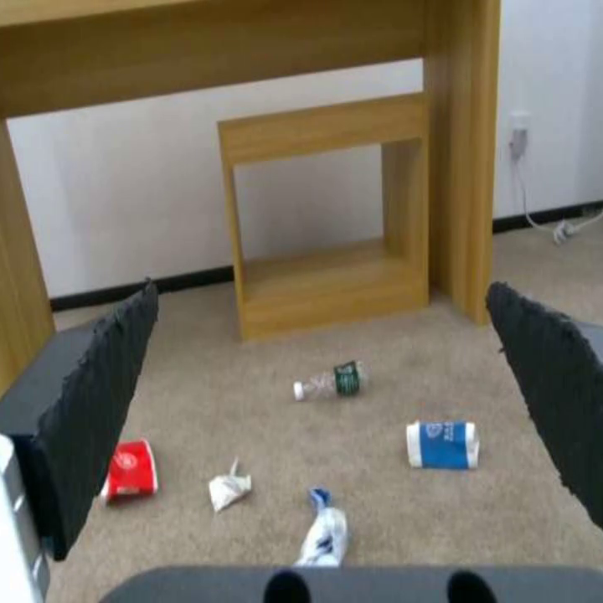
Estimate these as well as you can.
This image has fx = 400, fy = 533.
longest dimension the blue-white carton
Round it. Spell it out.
Twelve centimetres
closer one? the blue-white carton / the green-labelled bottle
The blue-white carton
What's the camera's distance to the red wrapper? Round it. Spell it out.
Seventy-five centimetres
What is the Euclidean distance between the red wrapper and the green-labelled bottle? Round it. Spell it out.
Forty-four centimetres
